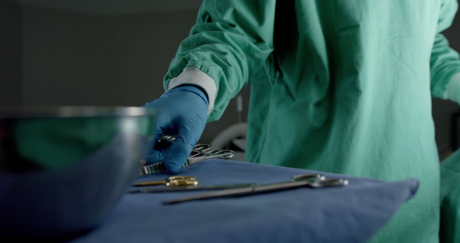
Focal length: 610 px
<question>What is the maximum extent of the white knit cuff at (196, 81)?</question>
<answer>0.079 m, roughly.</answer>
<question>How long is it, the metal forceps at (269, 187)?</question>
<answer>Somewhere around 0.229 m.</answer>
<question>Judging by the image, how wide do you think the blue latex glove is?</question>
<answer>It's about 0.110 m across.</answer>
